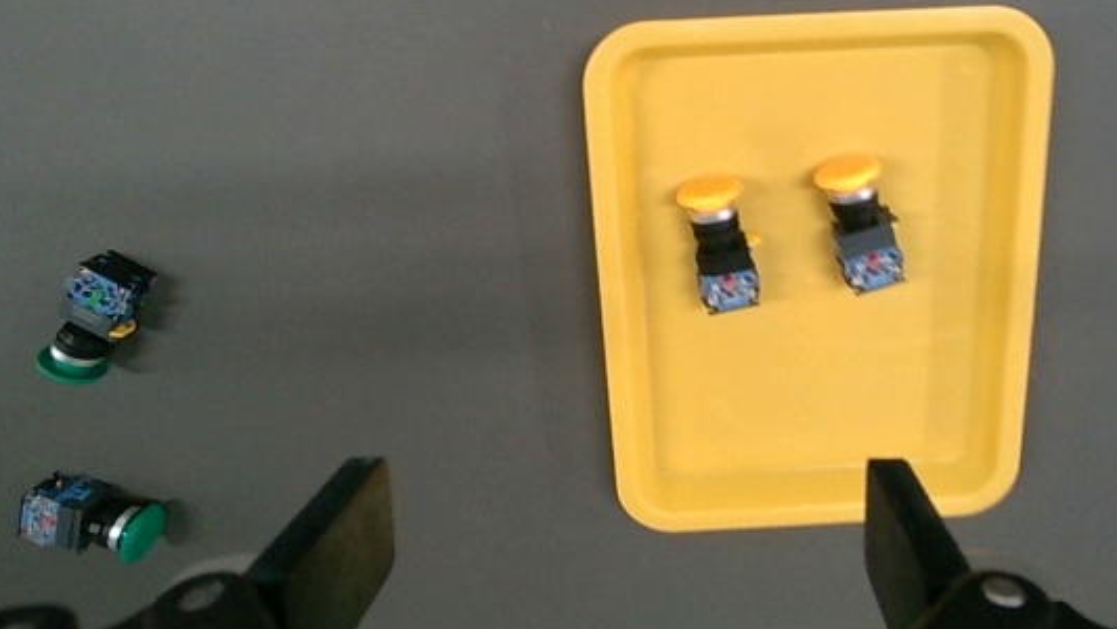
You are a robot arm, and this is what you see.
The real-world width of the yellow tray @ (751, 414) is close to 27 cm.
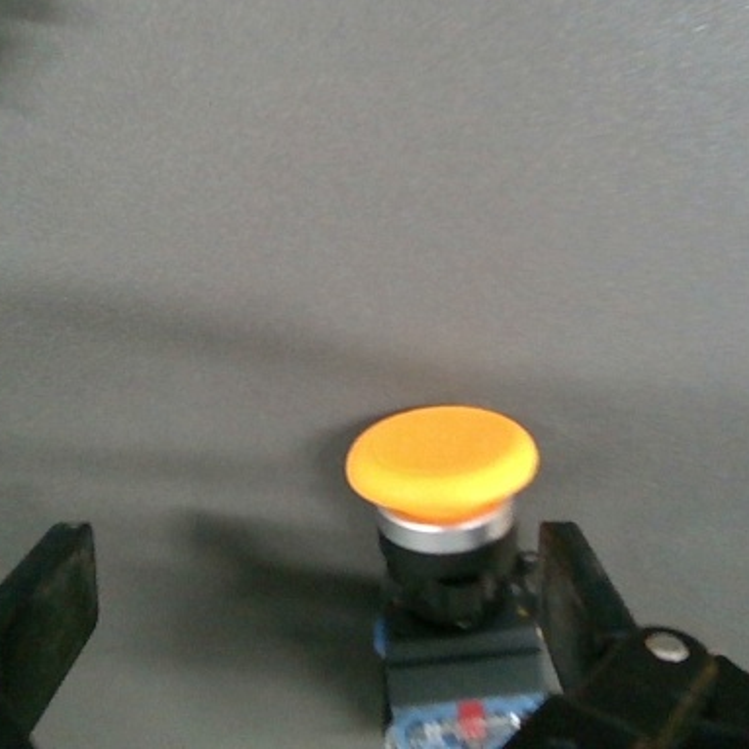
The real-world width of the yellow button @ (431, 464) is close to 4 cm.
